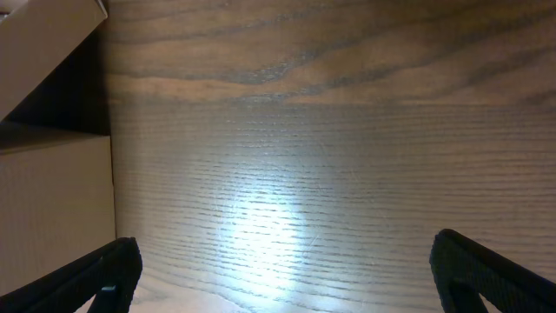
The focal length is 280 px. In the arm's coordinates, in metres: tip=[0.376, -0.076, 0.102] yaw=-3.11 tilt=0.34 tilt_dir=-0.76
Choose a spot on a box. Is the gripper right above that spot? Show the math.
Box: pixel (56, 189)
Going straight down, the gripper lands at: (314, 175)
Gap right in the picture ≈ -0.181 m
Gap up in the picture ≈ -0.012 m
Picture right, in the arm's axes = (cos(yaw), sin(yaw)) = (cos(-3.11), sin(-3.11)) = (-1.000, -0.032)
Picture up, in the arm's axes = (-sin(yaw), cos(yaw)) = (0.032, -1.000)
Move = gap right * picture right + gap up * picture up = -0.181 * (-1.000, -0.032) + (-0.012) * (0.032, -1.000) = (0.181, 0.018) m
Goal = tip + move = (0.376, -0.076) + (0.181, 0.018) = (0.557, -0.058) m
Length of the move = sqrt(0.181^2 + 0.018^2) = 0.182 m
Lined up (within 0.02 m)? 0.182 >= 0.02, so no
